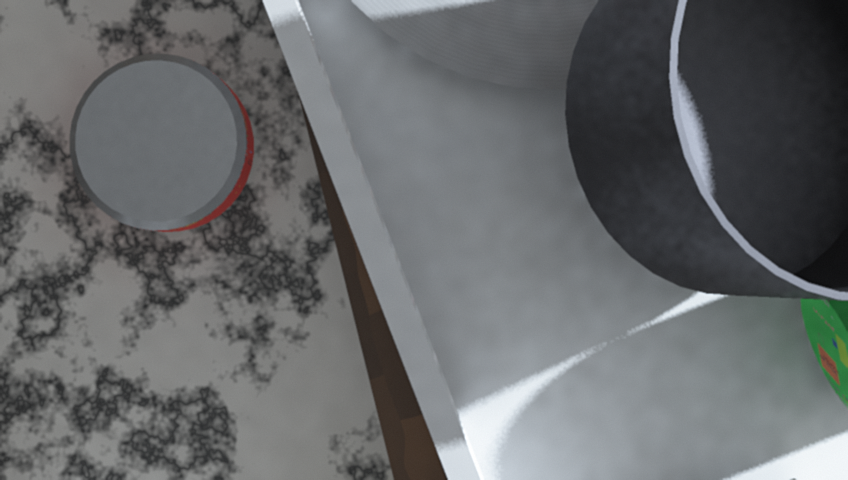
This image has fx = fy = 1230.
How far is the spot at (643, 395) from the can at pixel (161, 143)?
A. 11.9cm B. 17.8cm C. 39.9cm D. 26.6cm
D
How far is the spot at (187, 197) from the spot at (745, 131)?
A. 26.3cm B. 43.8cm
A
How far is the spot at (314, 319) from the spot at (698, 272)?
A. 20.1cm B. 7.4cm C. 12.2cm
A
How far is the spot at (624, 248) from the spot at (749, 459)?
A. 3.3cm B. 1.6cm C. 6.9cm D. 14.4cm
D
What's the depth to the can at pixel (161, 143)?
A. 127.8cm B. 26.8cm C. 58.5cm D. 12.3cm
C
i need the depth for the spot at (643, 395)
A. 16.0cm B. 61.4cm C. 120.2cm D. 31.4cm
B
Who's farther from the camera here, the spot at (314, 319) or the spot at (698, 272)?
A. the spot at (314, 319) B. the spot at (698, 272)
A
